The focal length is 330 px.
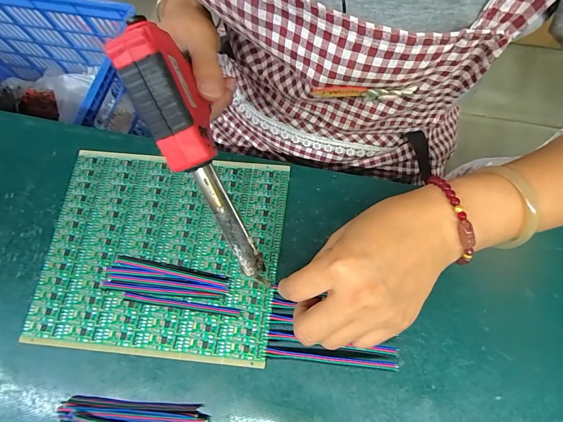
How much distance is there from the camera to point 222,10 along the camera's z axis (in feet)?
0.770

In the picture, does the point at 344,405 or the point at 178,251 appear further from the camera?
the point at 178,251

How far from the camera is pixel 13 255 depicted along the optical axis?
1.002ft

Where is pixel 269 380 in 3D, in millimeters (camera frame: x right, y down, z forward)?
(-7, 127, 249)

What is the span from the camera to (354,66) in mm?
212

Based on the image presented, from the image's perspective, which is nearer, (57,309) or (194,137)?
(194,137)

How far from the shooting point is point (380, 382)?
237 millimetres

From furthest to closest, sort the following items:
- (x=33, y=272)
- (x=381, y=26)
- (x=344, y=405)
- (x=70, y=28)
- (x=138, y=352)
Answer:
(x=70, y=28) → (x=33, y=272) → (x=138, y=352) → (x=344, y=405) → (x=381, y=26)

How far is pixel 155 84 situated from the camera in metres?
0.200

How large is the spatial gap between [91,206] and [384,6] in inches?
11.04

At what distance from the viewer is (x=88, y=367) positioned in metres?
0.272

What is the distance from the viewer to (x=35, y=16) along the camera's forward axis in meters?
0.911

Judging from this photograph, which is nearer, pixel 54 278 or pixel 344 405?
pixel 344 405

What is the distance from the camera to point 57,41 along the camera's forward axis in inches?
38.54

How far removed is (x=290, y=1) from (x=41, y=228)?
27.7 centimetres

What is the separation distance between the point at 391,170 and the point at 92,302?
329 mm

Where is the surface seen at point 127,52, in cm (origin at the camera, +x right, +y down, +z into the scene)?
(-8.4, -8.9, 19.5)

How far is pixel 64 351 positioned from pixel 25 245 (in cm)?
9.8

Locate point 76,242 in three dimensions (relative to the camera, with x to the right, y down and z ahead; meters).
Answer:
(-0.171, 0.026, 0.300)

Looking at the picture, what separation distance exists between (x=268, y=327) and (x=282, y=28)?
8.49 inches

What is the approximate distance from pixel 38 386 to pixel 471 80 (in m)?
0.400

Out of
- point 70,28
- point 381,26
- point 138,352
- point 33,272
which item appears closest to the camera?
point 381,26

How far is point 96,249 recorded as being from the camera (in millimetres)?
297
